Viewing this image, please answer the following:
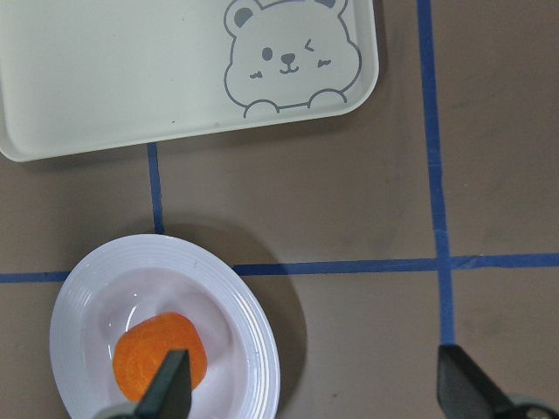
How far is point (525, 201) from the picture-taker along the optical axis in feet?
0.960

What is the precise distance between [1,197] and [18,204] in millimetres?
24

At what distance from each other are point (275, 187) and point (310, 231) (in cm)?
4.8

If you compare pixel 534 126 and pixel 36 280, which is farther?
pixel 36 280

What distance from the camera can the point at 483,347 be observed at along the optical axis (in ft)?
1.006

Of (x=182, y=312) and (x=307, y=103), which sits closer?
(x=307, y=103)

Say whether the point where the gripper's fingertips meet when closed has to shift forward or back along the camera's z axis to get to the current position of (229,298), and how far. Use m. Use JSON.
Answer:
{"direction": "forward", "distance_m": 0.170}

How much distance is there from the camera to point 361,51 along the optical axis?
31.4 cm

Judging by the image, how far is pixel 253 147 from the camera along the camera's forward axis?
0.344 metres

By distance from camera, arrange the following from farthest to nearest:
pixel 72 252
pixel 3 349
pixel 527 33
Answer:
pixel 3 349, pixel 72 252, pixel 527 33

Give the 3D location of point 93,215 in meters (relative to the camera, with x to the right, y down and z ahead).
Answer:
(-0.186, 0.008, 0.391)

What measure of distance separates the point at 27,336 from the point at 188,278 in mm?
221

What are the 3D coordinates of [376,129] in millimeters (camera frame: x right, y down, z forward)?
(71, -60, 316)

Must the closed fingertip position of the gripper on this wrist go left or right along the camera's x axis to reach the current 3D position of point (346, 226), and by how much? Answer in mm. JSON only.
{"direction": "right", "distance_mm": 39}

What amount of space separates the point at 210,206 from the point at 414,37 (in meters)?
0.214

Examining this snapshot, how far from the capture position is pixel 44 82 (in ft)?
1.290

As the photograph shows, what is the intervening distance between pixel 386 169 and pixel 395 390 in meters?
0.179

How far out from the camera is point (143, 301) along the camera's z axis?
0.370 meters

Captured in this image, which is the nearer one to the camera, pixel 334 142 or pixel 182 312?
pixel 334 142

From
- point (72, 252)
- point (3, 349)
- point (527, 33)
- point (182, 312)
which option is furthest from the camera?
point (3, 349)

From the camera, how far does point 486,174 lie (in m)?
0.298

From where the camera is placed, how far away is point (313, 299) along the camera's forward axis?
339mm

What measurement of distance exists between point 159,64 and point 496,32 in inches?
10.76

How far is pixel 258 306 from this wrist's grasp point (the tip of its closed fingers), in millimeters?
165

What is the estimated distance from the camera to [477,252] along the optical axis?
0.996 feet

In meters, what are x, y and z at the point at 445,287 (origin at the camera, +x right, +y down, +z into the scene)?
(0.124, 0.062, 0.311)

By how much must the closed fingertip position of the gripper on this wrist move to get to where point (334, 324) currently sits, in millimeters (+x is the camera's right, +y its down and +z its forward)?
(30, 38, 177)
